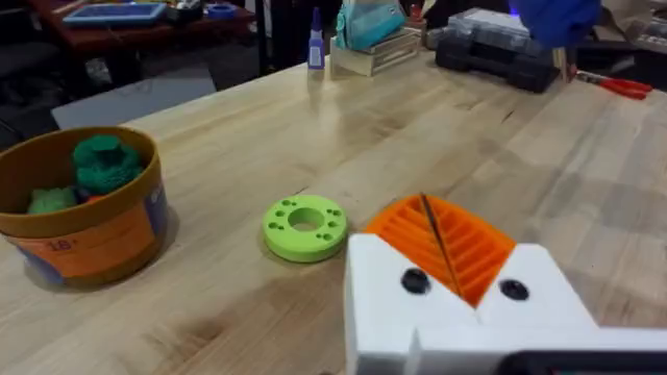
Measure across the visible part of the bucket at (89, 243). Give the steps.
Actual span ~ 15.4 cm
Opposite edges: (83, 128), (83, 285)
Span in the image = 285 - 128 = 157 px
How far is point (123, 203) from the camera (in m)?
0.307
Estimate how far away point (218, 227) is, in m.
0.415
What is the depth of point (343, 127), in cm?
60.5
